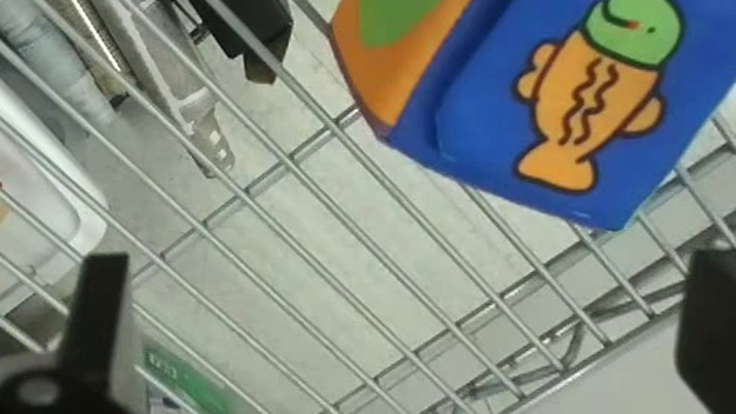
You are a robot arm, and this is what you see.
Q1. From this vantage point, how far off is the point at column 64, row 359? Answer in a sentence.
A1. The point at column 64, row 359 sits 0.119 metres from the camera.

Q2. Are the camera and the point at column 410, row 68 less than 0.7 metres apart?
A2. Yes.

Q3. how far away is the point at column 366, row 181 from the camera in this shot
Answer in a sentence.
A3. From the look of it, the point at column 366, row 181 is 1.161 metres from the camera.

